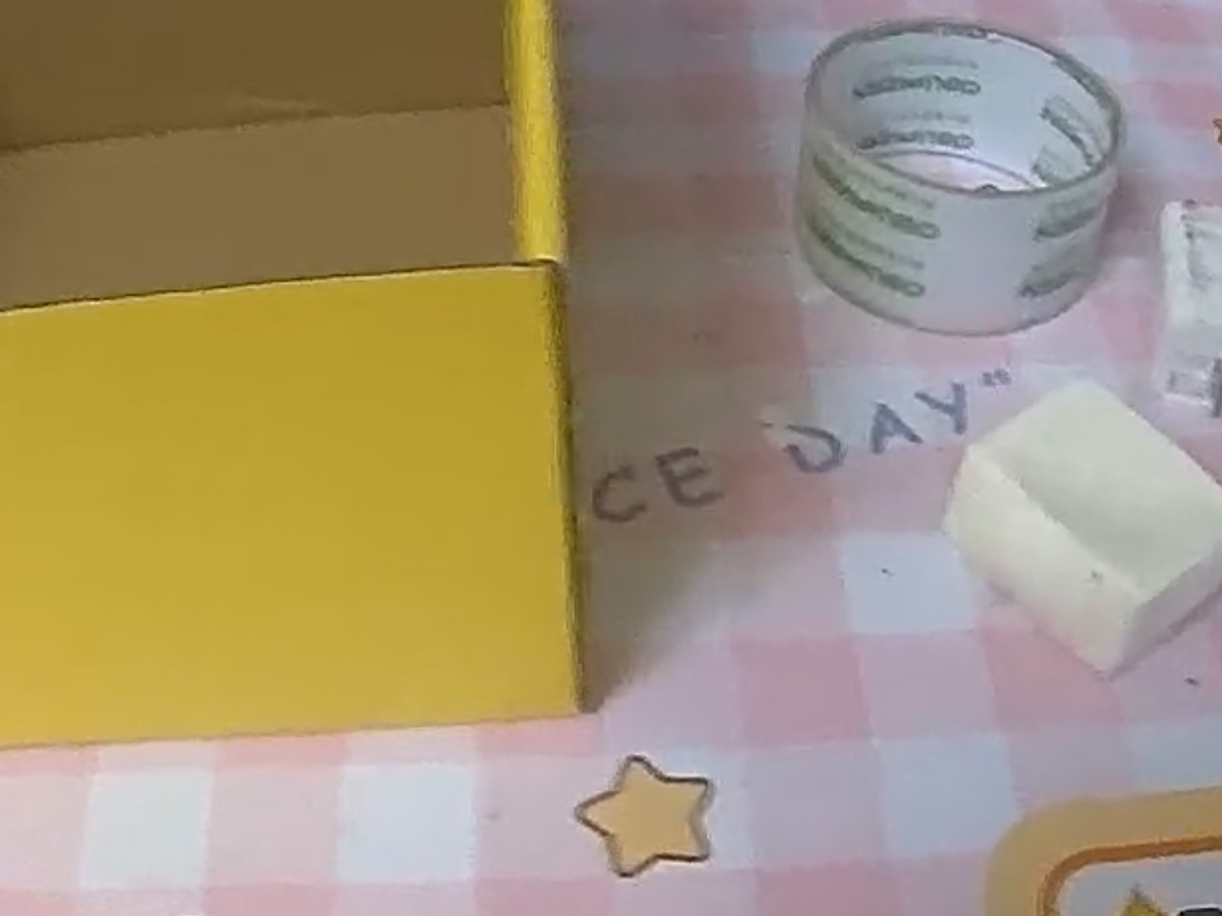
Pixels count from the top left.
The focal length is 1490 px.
When the yellow cardboard box and the white foam block seen at (1077, 505) are compared by distance to the camera, the closer is the yellow cardboard box.
To grasp the white foam block seen at (1077, 505), the gripper must open about 0.06 meters.
